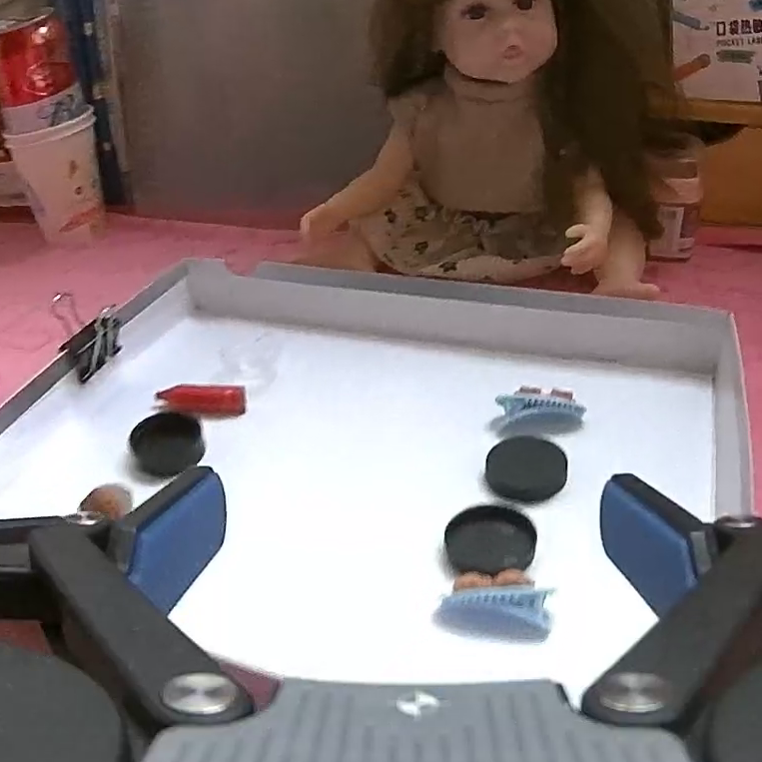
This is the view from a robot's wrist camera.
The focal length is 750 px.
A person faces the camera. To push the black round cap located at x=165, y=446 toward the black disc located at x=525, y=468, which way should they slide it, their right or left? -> left
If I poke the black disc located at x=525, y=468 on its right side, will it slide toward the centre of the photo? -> yes
